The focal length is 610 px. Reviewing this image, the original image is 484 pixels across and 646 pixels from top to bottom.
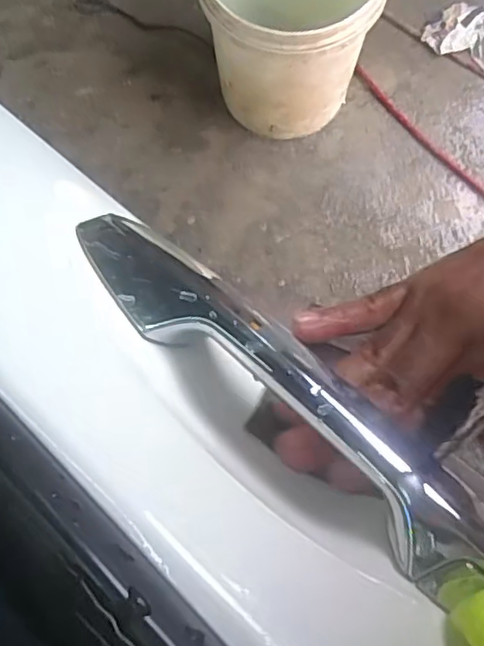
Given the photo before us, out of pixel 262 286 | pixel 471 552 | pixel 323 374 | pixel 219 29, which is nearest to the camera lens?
pixel 471 552

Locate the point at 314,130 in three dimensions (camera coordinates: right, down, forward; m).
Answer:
(0.152, -0.407, 1.264)

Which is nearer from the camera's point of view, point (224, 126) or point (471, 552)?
point (471, 552)

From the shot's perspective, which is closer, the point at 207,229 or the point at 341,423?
the point at 341,423

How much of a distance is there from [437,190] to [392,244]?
0.508 feet

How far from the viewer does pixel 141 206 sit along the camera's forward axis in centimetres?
125.9

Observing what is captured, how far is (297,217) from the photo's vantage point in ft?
4.065

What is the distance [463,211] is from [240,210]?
0.453 m

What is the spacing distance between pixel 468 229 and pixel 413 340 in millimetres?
1061

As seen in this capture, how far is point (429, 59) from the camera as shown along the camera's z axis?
131.9 cm

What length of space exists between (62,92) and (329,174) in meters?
0.612

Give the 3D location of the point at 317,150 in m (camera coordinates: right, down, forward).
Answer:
(0.161, -0.366, 1.273)

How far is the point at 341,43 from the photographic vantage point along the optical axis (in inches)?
37.06

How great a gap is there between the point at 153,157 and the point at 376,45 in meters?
0.560

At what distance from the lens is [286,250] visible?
1230mm

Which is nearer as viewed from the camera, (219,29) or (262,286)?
(219,29)

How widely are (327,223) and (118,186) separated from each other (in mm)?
441

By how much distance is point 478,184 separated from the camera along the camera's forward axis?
1.244 metres

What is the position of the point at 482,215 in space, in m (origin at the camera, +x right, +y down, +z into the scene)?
(0.484, -0.220, 1.226)

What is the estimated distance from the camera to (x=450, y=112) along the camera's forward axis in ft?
4.204

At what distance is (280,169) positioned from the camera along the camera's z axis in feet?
4.205

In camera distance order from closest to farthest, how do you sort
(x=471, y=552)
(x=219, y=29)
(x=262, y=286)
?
1. (x=471, y=552)
2. (x=219, y=29)
3. (x=262, y=286)

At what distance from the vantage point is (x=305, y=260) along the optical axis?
1.225 metres
